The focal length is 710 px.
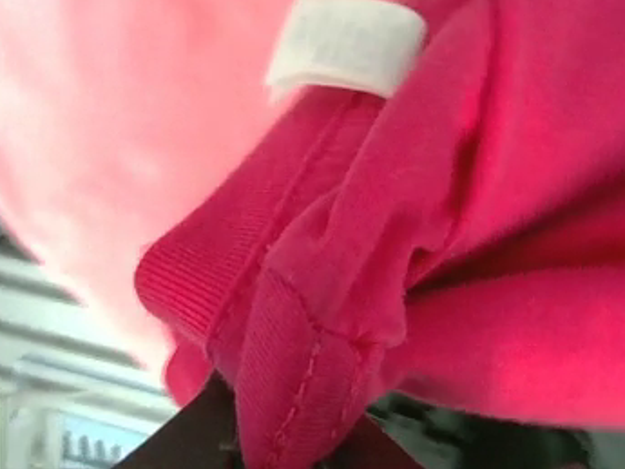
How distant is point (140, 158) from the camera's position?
0.280 m

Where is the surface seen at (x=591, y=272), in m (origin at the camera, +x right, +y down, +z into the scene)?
(0.055, 0.008, 0.140)

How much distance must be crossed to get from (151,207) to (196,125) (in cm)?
3.8

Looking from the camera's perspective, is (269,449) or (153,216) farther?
(153,216)

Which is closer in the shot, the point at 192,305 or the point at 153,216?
the point at 192,305

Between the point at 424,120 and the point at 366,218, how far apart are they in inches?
1.01

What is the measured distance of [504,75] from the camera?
0.446 feet

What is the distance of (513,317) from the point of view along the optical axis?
133 mm

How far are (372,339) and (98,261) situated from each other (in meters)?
0.218

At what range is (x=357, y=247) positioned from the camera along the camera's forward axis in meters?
0.100

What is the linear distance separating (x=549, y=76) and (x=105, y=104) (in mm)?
190

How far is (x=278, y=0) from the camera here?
25.2cm

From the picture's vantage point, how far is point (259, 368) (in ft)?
0.296

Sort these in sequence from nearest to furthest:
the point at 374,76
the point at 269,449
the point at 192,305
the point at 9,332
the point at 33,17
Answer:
the point at 269,449
the point at 192,305
the point at 374,76
the point at 33,17
the point at 9,332

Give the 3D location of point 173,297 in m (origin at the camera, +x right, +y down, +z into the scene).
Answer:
(-0.023, 0.010, 0.115)

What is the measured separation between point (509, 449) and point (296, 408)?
0.773ft

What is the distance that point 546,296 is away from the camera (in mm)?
135

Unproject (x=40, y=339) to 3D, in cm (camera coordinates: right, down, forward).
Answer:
(-15.7, 6.1, 40.0)

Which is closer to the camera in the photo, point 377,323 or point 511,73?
point 377,323

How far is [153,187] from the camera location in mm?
280

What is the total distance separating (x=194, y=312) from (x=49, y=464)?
14.24 inches

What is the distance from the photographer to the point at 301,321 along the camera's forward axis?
92mm

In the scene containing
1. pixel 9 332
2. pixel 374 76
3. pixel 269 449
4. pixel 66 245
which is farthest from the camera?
pixel 9 332
